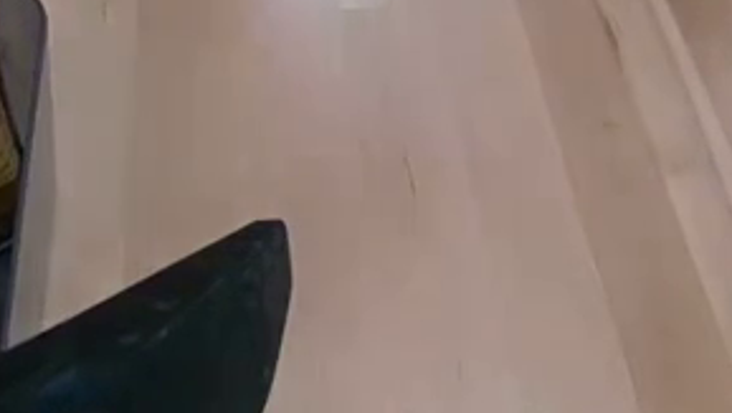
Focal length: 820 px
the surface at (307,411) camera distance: 30.0 cm
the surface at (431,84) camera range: 38.5 cm
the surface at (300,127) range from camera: 36.1 cm
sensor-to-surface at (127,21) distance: 37.7 cm
